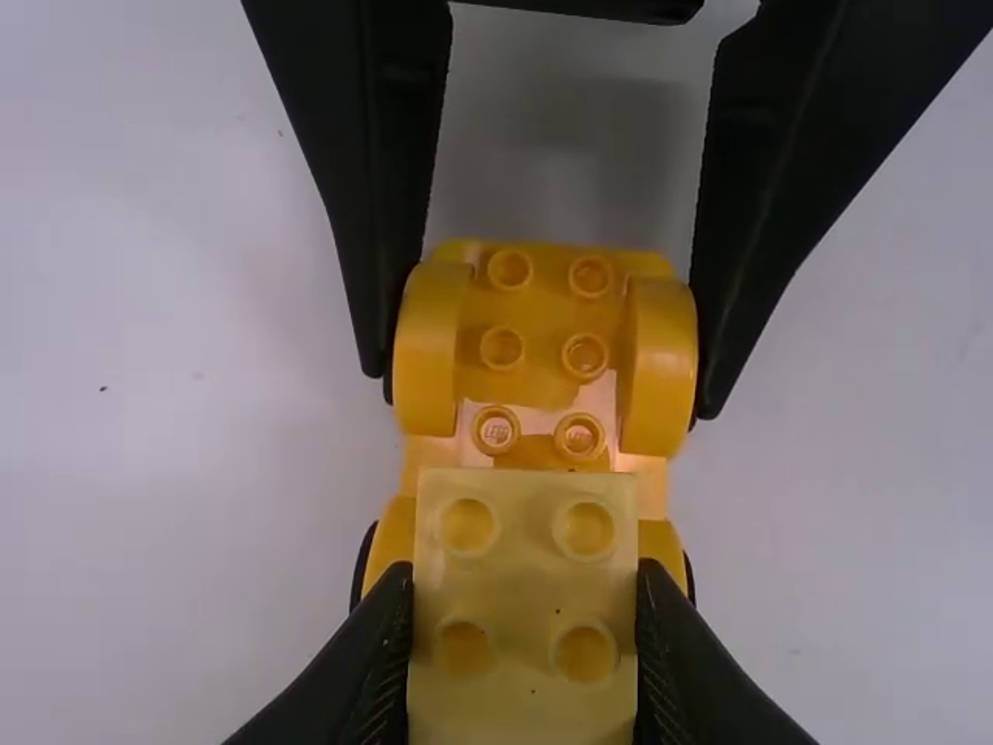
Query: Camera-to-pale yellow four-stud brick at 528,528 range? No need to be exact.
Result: 9 cm
